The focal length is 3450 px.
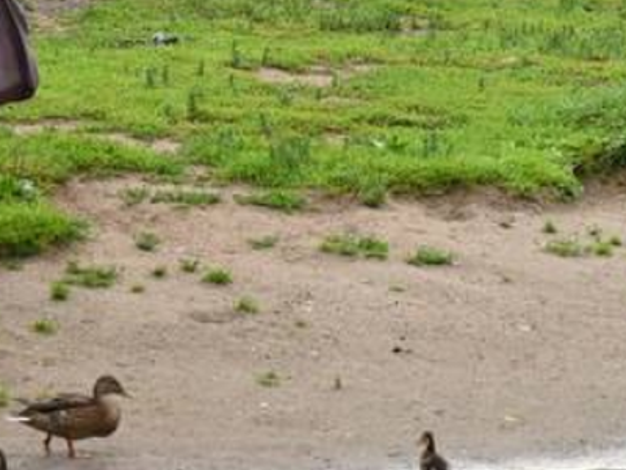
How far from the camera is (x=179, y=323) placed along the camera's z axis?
12296 mm

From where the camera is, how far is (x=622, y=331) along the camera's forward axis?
1272 centimetres

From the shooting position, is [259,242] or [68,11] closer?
[259,242]

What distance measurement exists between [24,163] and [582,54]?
4211 mm

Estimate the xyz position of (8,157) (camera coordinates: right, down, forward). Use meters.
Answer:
(-1.21, -0.31, 13.67)

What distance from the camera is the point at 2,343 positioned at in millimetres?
11897

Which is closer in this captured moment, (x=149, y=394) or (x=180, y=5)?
(x=149, y=394)

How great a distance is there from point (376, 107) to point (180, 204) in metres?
2.08

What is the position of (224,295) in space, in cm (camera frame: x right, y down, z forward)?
(-32, 22, 1262)

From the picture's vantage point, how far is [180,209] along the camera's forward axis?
13.4 m

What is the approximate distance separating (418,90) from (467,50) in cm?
134

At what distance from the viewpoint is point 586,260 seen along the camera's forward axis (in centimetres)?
1347

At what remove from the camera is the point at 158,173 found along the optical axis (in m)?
13.8

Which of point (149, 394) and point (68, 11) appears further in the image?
point (68, 11)

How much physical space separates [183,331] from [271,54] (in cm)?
445

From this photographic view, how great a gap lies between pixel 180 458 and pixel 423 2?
8.02 metres

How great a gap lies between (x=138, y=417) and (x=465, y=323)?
172 cm

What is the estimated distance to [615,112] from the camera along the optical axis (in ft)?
48.9

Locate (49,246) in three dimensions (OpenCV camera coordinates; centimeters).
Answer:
(-98, 4, 1280)

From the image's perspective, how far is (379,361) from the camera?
1215cm

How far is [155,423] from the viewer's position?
1133 cm
